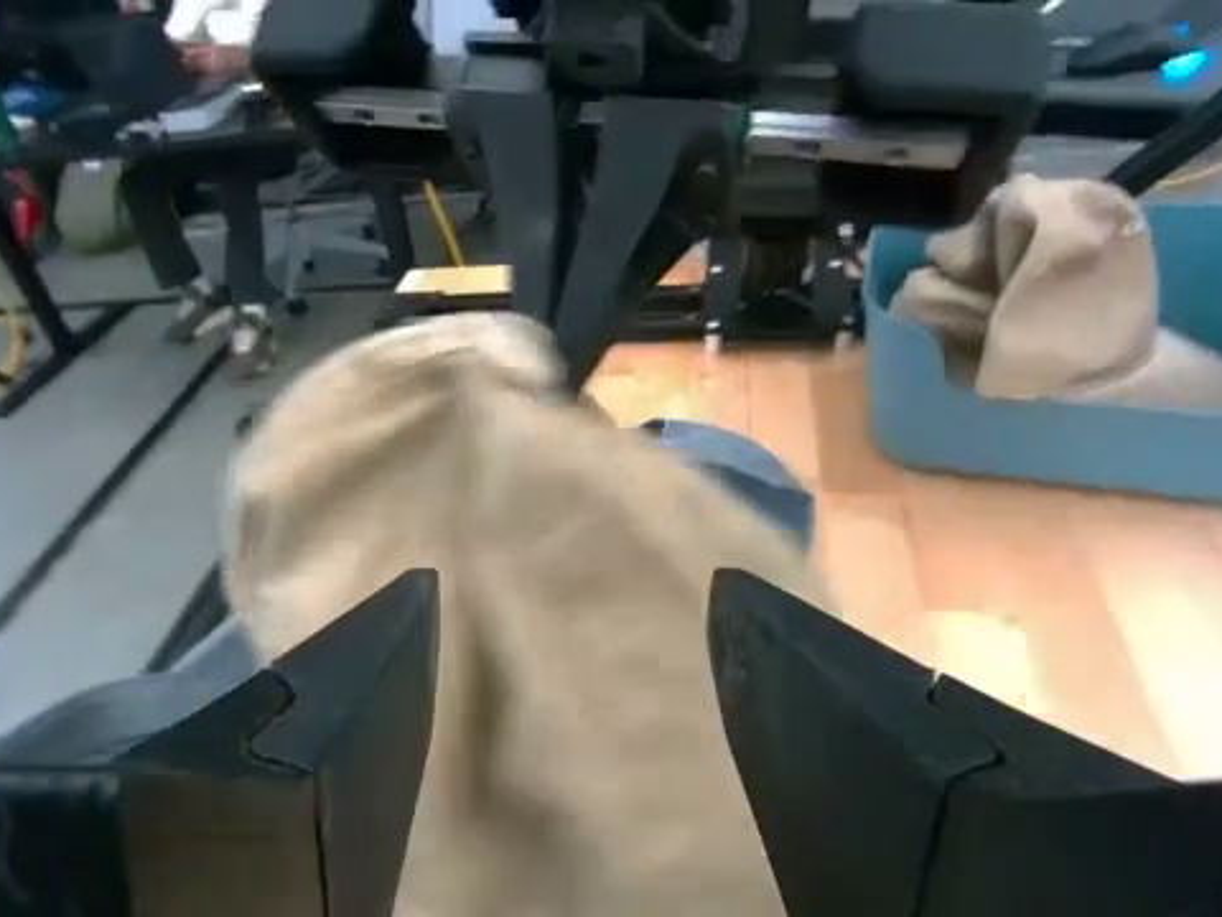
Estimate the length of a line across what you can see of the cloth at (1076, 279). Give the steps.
Physical size ≈ 11.8 cm
Edge pixels: (1069, 399), (1082, 183)
Apparent size = √((1082 − 1069)² + (399 − 183)²) = 216 px
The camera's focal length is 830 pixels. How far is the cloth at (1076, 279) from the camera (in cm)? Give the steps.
Distance = focal length × physical size ÷ apparent size = 830 × 11.8 ÷ 216 = 45.3 cm
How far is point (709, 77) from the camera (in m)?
0.194
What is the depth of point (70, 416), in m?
2.553
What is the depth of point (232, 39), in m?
2.492
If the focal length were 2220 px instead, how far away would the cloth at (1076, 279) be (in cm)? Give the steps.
Distance = focal length × physical size ÷ apparent size = 2220 × 11.8 ÷ 216 = 121.3 cm
